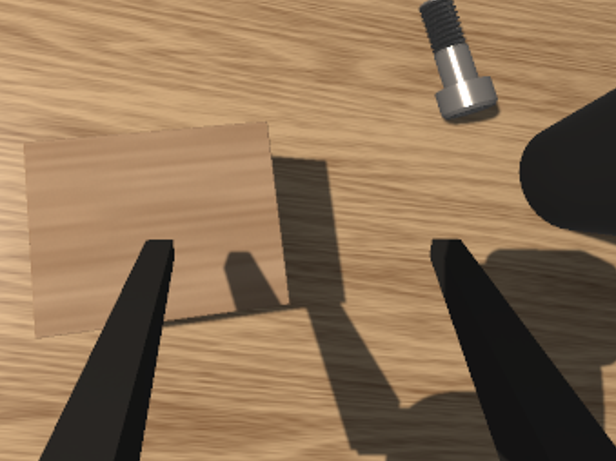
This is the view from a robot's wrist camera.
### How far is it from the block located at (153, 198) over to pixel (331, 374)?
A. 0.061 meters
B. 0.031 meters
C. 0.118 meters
C

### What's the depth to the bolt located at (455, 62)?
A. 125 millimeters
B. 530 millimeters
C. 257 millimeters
C

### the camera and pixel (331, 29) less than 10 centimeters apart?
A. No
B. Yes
A

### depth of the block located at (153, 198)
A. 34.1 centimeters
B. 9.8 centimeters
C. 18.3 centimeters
C

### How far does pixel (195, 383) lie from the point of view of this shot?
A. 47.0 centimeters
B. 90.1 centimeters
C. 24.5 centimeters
C

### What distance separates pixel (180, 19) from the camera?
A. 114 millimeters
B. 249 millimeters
B

